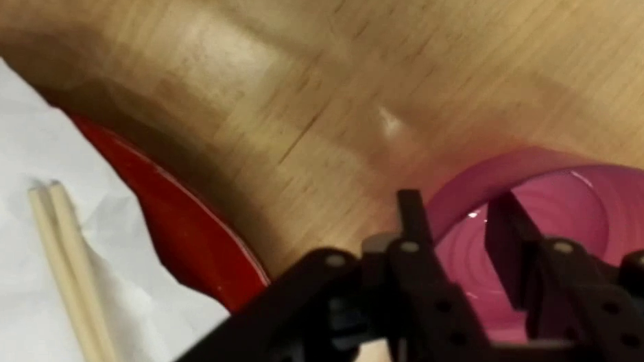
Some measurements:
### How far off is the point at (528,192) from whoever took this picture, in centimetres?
19.4 centimetres

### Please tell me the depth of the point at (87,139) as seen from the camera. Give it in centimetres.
16.3 centimetres

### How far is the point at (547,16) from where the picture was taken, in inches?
6.7 inches

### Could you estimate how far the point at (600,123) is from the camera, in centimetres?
18.8 centimetres

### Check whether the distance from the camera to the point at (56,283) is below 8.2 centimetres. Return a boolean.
false

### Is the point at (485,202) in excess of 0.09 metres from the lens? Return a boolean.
true

